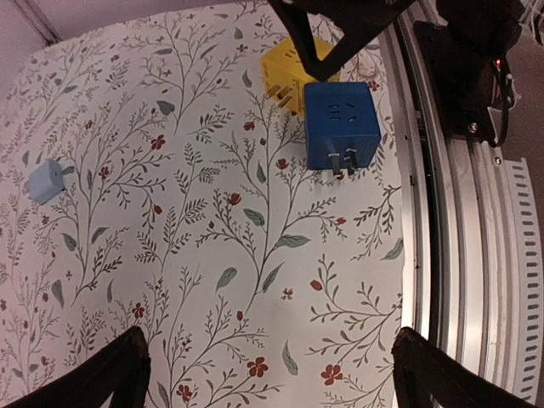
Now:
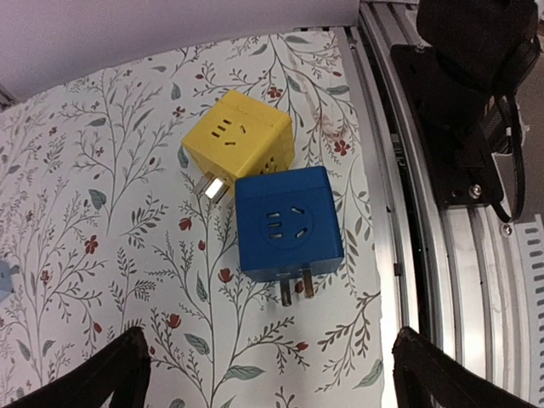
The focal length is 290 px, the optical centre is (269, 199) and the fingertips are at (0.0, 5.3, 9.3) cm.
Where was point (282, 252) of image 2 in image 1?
[339, 129]
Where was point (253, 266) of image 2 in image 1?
[320, 136]
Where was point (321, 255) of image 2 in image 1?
[367, 132]
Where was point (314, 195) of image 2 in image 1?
[361, 98]
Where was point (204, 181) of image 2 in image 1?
[266, 97]
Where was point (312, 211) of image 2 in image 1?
[360, 107]
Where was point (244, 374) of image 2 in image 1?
[293, 242]
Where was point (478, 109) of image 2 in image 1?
[478, 69]
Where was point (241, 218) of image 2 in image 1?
[311, 106]
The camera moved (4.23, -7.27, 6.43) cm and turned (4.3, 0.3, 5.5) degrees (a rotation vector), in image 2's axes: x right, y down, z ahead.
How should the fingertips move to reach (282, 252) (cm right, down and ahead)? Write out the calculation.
Match in image 1: (339, 129)
Lens distortion: small
Without the rotation = (339, 129) rotated by (-4.3, -0.3, -5.5) degrees = (330, 146)
Disparity in y = 146 − 252 = -106 px
Pixels from centre = 146 − 199 = -53 px
Depth = (focal length × move down − pixels from centre × move ahead) / disparity = (290 × (-7.27) − (-53) × 6.43) / (-106) = (-2108.3 − (-340.79)) / (-106) = -1767.51 / (-106) = 16.7 cm
Right of the camera = (x − centre x) × depth / focal length = (282 − 269) × 16.7 / 290 = 0.7 cm
Down from the camera = (y − centre y) × depth / focal length = (252 − 199) × 16.7 / 290 = 3.1 cm
Offset = (right, down, depth) − fingertips = (0.7, 3.1, 16.7) − (0.0, 5.3, 9.3) = (0.7, -2.2, 7.4) cm
Between the fingers? no
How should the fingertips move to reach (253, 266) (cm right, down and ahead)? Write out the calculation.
Match in image 1: (320, 136)
Lens distortion: small
Without the rotation = (320, 136) rotated by (-4.3, -0.3, -5.5) degrees = (313, 154)
Disparity in y = 154 − 266 = -112 px
Pixels from centre = 154 − 199 = -45 px
Depth = (focal length × move down − pixels from centre × move ahead) / disparity = (290 × (-7.27) − (-45) × 6.43) / (-112) = (-2108.3 − (-289.35)) / (-112) = -1818.95 / (-112) = 16.2 cm
Right of the camera = (x − centre x) × depth / focal length = (253 − 269) × 16.2 / 290 = -0.9 cm
Down from the camera = (y − centre y) × depth / focal length = (266 − 199) × 16.2 / 290 = 3.7 cm
Offset = (right, down, depth) − fingertips = (-0.9, 3.7, 16.2) − (0.0, 5.3, 9.3) = (-0.9, -1.6, 6.9) cm
Between the fingers? no
